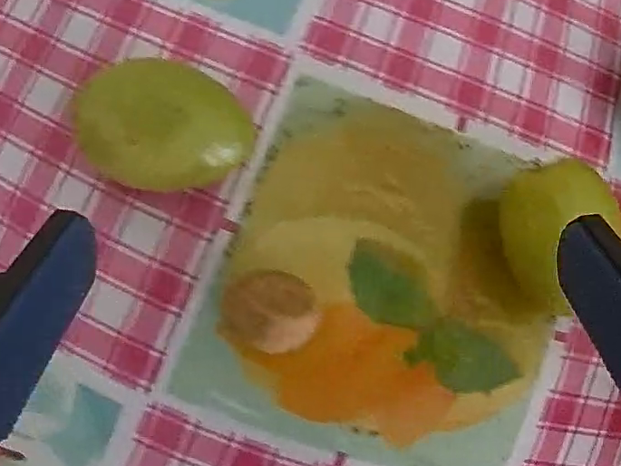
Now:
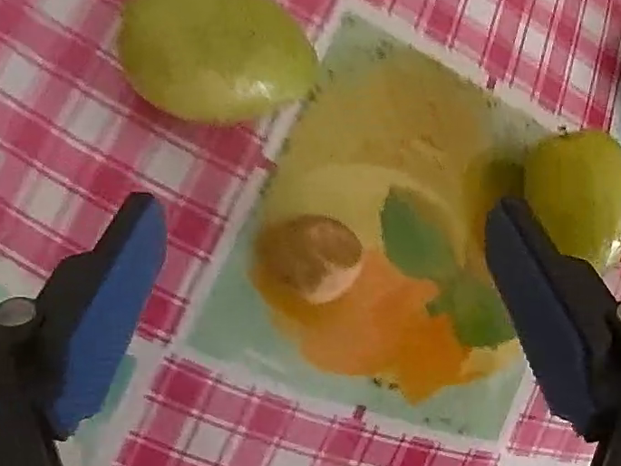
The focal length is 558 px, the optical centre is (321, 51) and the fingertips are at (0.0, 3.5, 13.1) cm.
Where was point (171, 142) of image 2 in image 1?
[143, 211]
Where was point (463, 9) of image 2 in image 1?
[426, 53]
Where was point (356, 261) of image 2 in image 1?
[308, 311]
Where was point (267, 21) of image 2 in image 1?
[194, 95]
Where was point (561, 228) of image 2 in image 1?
[533, 265]
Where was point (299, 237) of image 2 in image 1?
[245, 290]
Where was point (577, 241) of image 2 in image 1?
[547, 278]
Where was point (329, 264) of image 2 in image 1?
[274, 315]
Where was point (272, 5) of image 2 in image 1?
[221, 78]
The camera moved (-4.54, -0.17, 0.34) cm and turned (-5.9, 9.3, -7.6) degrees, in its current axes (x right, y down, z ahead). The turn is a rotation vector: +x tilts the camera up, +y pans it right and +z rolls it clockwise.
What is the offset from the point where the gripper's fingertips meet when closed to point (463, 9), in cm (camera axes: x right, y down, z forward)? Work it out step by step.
In image 1: (426, 53)
Lens distortion: small
Without the rotation = (426, 53) rotated by (5.9, -9.3, 7.6) degrees = (337, 4)
Disparity in x = 337 − 463 = -126 px
Pixels from centre = 337 − 321 = 16 px
Depth = (focal length × move right − pixels from centre × move ahead) / disparity = (558 × (-4.54) − 16 × 0.34) / (-126) = (-2533.32 − 5.44) / (-126) = -2538.76 / (-126) = 20.1 cm
Right of the camera ≈ 5.3 cm
Down from the camera ≈ -1.5 cm
From the fingertips = (right, down, depth) − fingertips = (5.3, -1.5, 20.1) − (0.0, 3.5, 13.1) = (5.3, -5.0, 7.0) cm
Would the fingertips close on that exact spot? no
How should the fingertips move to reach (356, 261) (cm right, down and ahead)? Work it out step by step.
In image 1: (308, 311)
Lens distortion: large, but it mostly cancels out here
Without the rotation = (308, 311) rotated by (5.9, -9.3, 7.6) degrees = (189, 239)
Disparity in x = 189 − 356 = -167 px
Pixels from centre = 189 − 321 = -132 px
Depth = (focal length × move right − pixels from centre × move ahead) / disparity = (558 × (-4.54) − (-132) × 0.34) / (-167) = (-2533.32 − (-44.88)) / (-167) = -2488.44 / (-167) = 14.9 cm
Right of the camera ≈ 1.0 cm
Down from the camera ≈ 5.9 cm
From the fingertips = (right, down, depth) − fingertips = (1.0, 5.9, 14.9) − (0.0, 3.5, 13.1) = (1.0, 2.4, 1.8) cm
Would the fingertips close on that exact spot? no
